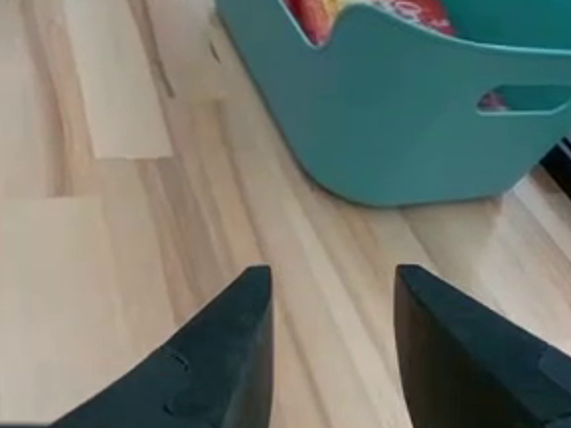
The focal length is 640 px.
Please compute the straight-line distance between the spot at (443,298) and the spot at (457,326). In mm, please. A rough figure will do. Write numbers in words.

ten millimetres

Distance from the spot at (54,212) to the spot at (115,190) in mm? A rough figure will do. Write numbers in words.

thirty-two millimetres

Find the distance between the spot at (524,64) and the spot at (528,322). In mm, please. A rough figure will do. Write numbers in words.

one hundred thirty-two millimetres

